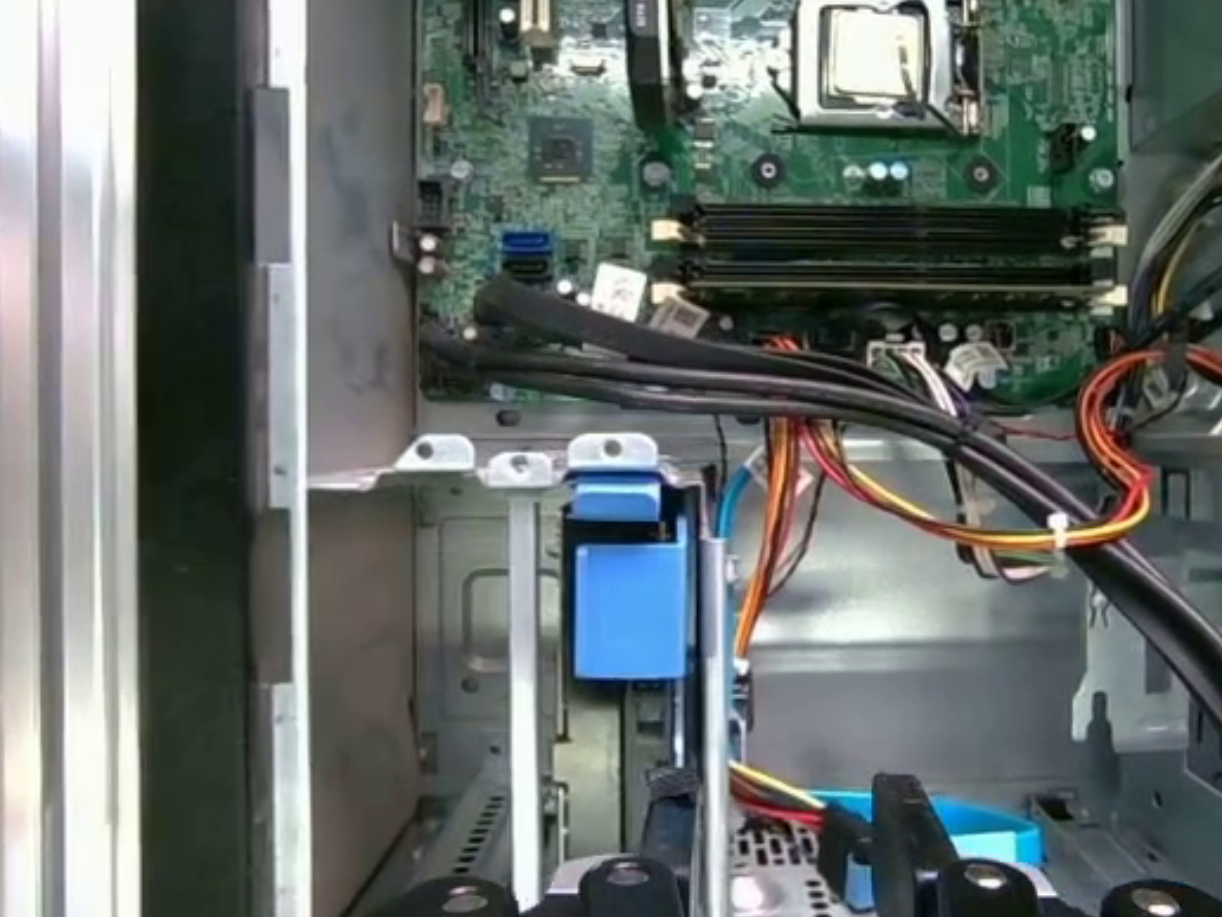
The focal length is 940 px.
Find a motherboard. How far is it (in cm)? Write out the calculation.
Pixel: (747, 100)
Opposite edges: (420, 130), (1116, 130)
Span in pixels = 1116 - 420 = 696 px
Physical span: about 24.5 cm
Depth = focal length * physical span / span in pixels = 940 * 24.5 / 696 = 33.1 cm
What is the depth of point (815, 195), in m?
0.33
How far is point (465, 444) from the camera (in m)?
0.18
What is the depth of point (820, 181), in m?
0.33
